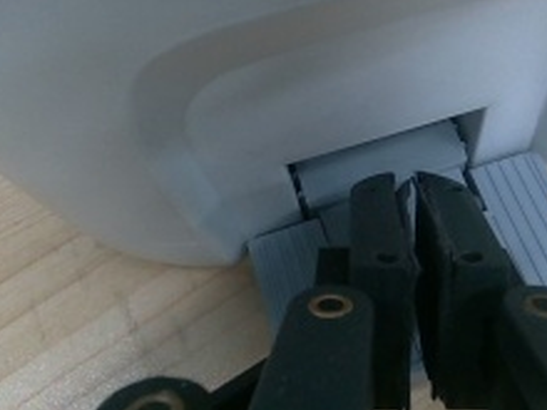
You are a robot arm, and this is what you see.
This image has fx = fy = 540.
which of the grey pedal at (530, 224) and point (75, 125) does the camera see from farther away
the grey pedal at (530, 224)
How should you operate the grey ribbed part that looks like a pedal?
Press down on its ribbed surface gently and steadily, without prying it sideways.
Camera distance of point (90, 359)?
0.128 m
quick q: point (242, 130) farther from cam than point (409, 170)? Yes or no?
no
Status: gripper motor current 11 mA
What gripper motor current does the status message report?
11 mA
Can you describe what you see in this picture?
A dark two-fingered gripper is held above grey ribbed parts at the base of a smooth white object, which stands on a light wooden surface.
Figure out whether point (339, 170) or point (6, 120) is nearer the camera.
point (6, 120)
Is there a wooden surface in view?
Yes, a light wooden surface is visible.
